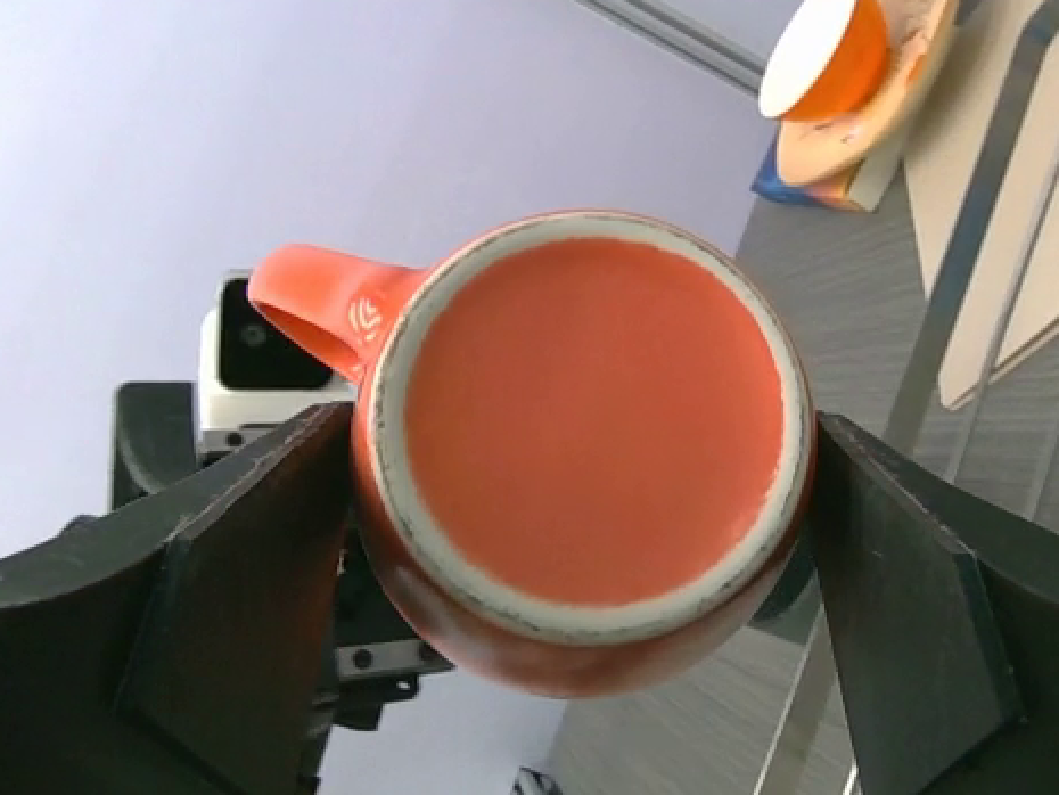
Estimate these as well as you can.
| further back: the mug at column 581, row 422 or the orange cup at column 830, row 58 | The orange cup |
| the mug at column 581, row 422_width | 6 cm |
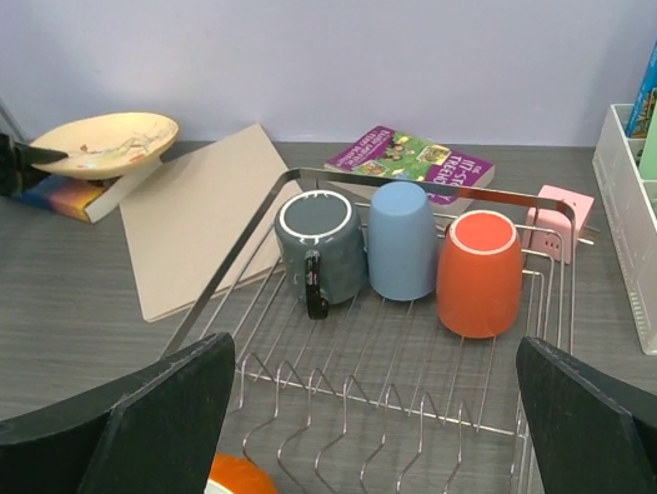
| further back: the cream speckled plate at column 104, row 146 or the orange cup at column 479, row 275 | The cream speckled plate |
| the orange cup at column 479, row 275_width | 7 cm |
